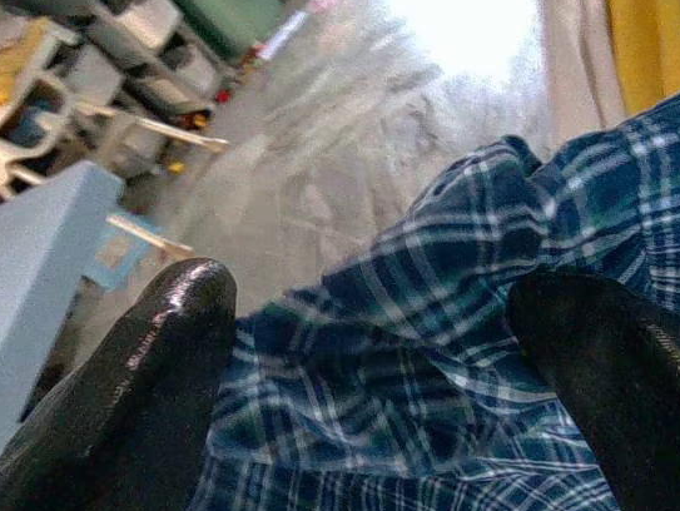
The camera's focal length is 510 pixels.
- So how far away from us is pixel [539, 262] in this picture? A rough figure will do.
- About 93 millimetres.
- Find the depth of the plaid shirt @ [456, 342]. A rough figure will do.
- Maybe 99 millimetres.
- What's the range from the camera to pixel [333, 480]? A rough figure will do.
- Roughly 116 millimetres from the viewpoint.
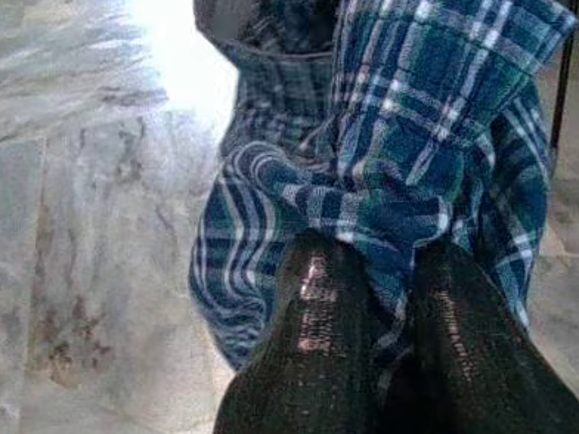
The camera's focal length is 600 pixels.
- So how far away from us is the plaid cloth @ [406, 93] in this picture? A rough figure will do.
- About 91 millimetres.
- Find the depth of pixel [3, 303]. A rough figure will do.
- Maybe 1107 millimetres.
- What's the range from the camera to pixel [371, 107]? A rough figure will do.
- Roughly 93 millimetres from the viewpoint.
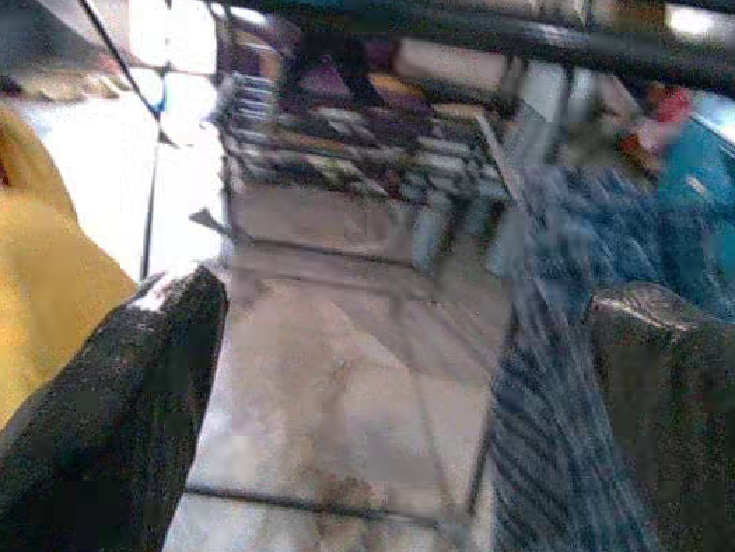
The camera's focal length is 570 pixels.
- So how far away from us is pixel [73, 364] in this picture? A rough figure will do.
- About 66 millimetres.
- Find the depth of pixel [616, 350]. A rough figure will do.
- Maybe 93 millimetres.
- What's the range from the camera to pixel [314, 429]? A rough figure will do.
- Roughly 1039 millimetres from the viewpoint.
